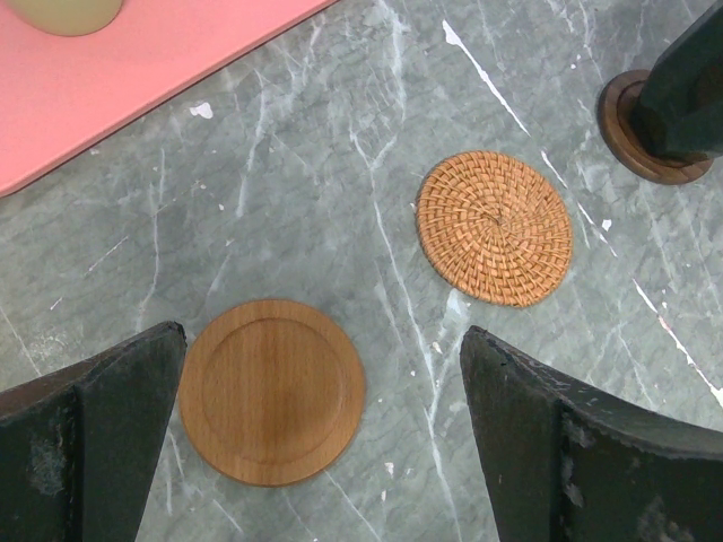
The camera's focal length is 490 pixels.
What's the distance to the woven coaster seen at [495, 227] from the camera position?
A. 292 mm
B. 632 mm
A.
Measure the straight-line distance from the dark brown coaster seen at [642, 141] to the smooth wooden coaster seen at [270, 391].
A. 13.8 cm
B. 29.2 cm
B.
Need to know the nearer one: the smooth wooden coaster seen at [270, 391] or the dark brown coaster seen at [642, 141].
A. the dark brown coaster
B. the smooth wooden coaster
B.
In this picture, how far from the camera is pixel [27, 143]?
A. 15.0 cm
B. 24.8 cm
B.
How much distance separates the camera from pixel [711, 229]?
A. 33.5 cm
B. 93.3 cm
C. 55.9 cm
A.
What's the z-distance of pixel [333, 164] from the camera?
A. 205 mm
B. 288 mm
B.
